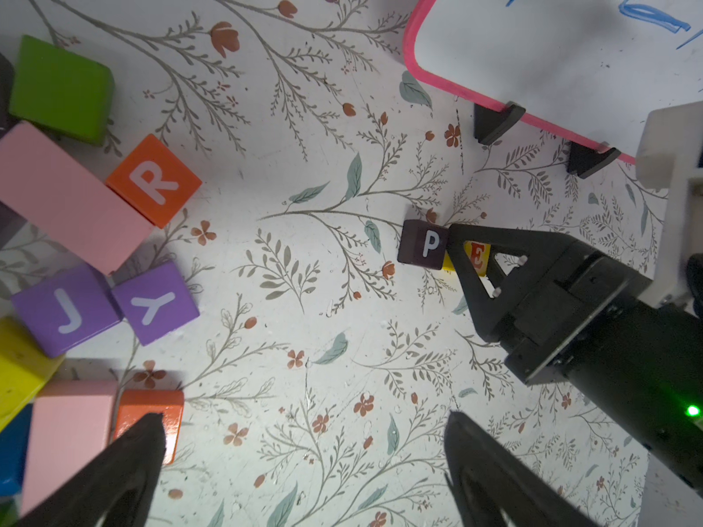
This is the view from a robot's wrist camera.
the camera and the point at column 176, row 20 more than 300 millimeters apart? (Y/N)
N.
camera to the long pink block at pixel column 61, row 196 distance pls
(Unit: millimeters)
Maybe 108 millimeters.
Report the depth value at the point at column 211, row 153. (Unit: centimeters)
That's 15.0 centimeters.
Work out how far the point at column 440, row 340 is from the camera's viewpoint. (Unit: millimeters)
It's 259 millimeters away.
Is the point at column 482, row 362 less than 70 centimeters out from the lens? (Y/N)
Y.
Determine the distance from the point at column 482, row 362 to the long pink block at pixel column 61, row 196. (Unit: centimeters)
I get 32.1 centimeters.
